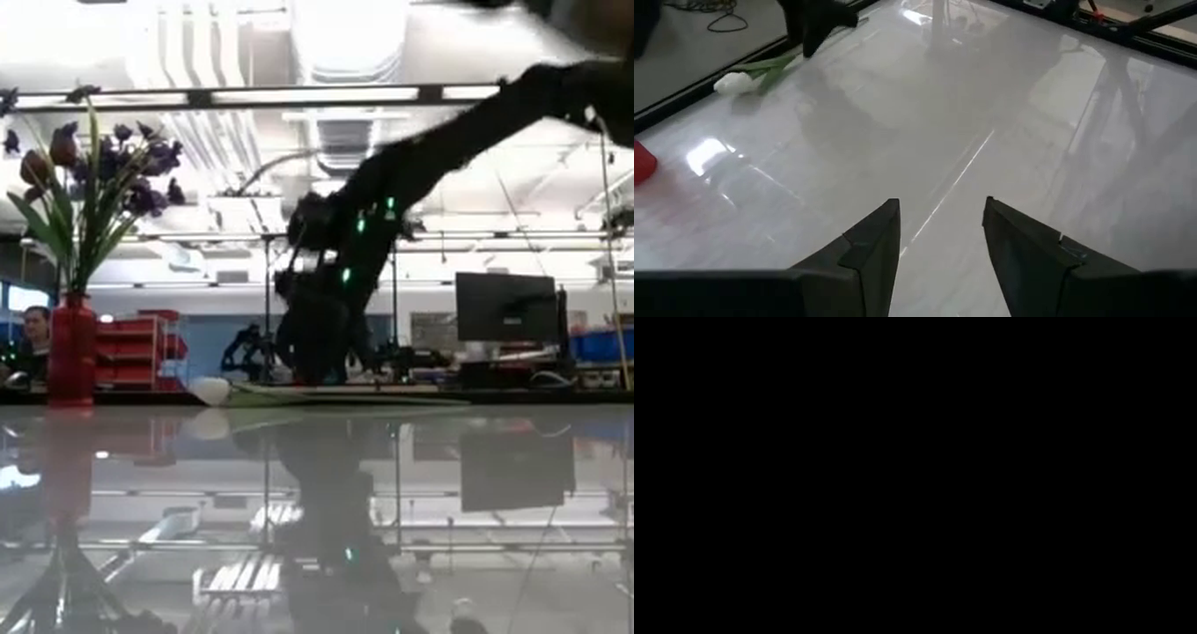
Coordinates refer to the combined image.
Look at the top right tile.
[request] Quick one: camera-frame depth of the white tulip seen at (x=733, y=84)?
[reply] I'd say 42.1 cm.
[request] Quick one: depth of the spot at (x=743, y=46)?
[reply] I'd say 194.4 cm.
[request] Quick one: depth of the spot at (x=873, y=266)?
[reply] I'd say 6.5 cm.
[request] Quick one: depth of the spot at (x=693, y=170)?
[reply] I'd say 34.4 cm.
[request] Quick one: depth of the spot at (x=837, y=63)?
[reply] I'd say 49.1 cm.
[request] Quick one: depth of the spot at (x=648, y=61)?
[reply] I'd say 178.9 cm.
